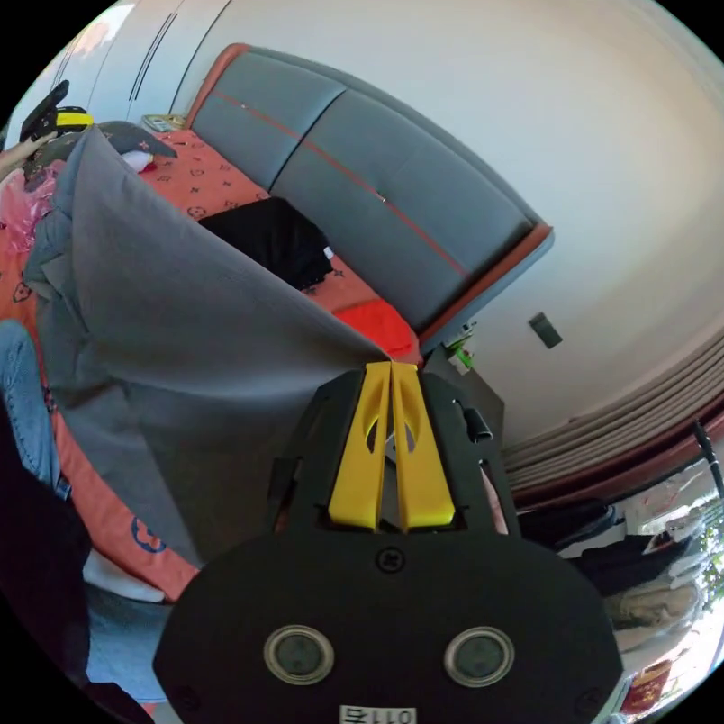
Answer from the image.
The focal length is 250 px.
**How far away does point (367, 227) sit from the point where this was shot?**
933 millimetres

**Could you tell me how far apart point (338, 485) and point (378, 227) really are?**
1023 millimetres

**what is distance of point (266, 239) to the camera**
703 millimetres

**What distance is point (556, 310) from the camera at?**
927 millimetres

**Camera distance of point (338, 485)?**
66 millimetres

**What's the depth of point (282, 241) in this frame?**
711 millimetres

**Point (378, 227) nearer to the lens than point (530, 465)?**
yes

